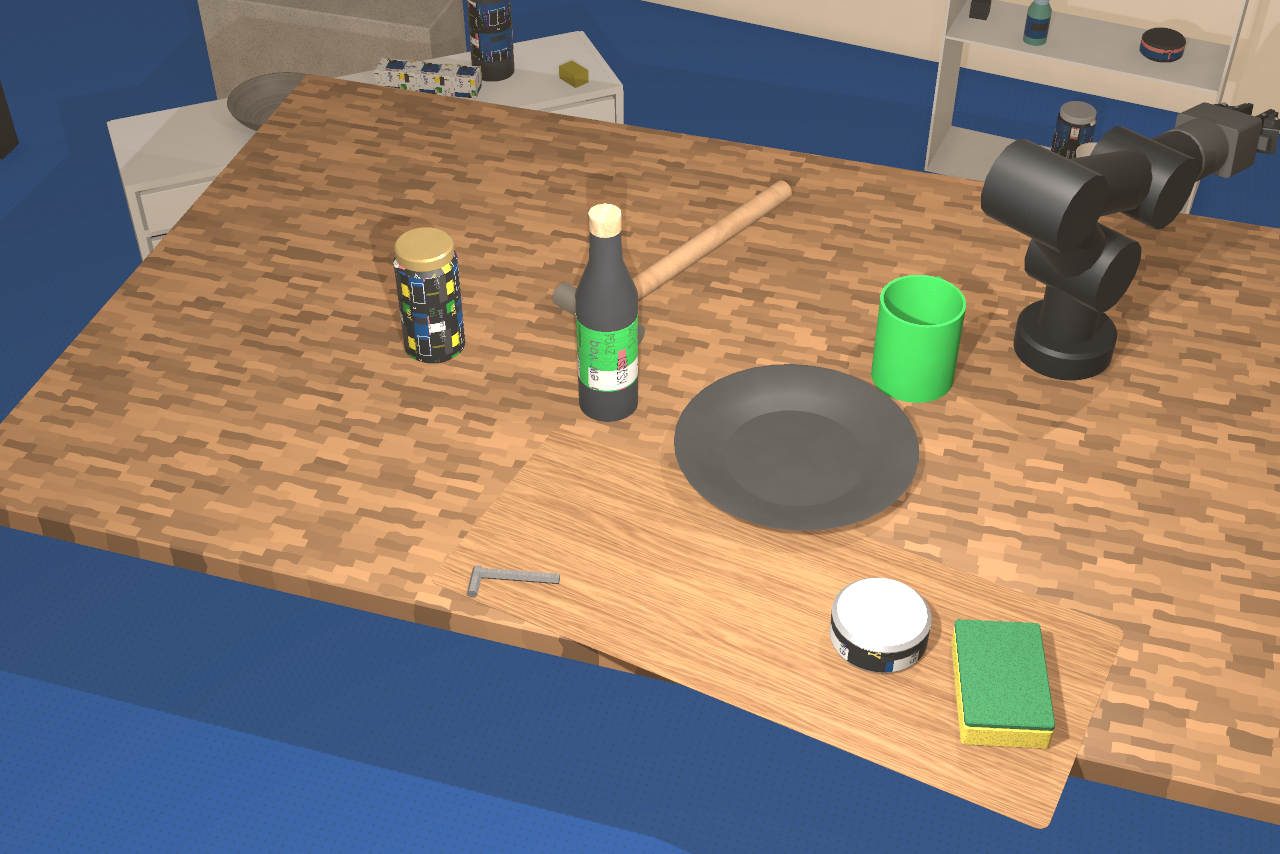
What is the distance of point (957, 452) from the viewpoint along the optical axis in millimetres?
1597

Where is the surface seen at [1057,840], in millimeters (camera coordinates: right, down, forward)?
(582, 577, 2278)

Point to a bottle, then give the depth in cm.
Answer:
(607,323), 154.6 cm

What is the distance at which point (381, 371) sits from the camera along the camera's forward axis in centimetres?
168.9

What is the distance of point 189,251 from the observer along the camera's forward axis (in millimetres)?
1844

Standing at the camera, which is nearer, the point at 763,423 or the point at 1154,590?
the point at 1154,590

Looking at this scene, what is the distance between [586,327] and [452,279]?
0.545ft

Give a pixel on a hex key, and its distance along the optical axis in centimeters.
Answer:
[507, 575], 146.7 centimeters

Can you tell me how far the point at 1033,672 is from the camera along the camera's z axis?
135.4 centimetres

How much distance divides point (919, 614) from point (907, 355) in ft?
1.05

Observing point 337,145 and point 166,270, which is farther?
point 337,145

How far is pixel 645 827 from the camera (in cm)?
229.5

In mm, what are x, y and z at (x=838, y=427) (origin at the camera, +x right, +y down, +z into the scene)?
(197, 1, 1617)

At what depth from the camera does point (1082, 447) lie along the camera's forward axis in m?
1.60

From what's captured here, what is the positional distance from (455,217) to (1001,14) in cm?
186.1

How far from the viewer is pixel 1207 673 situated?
139.3cm

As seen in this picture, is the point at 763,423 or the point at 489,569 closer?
the point at 489,569

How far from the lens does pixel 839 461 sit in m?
1.58

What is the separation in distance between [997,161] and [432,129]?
2.663ft
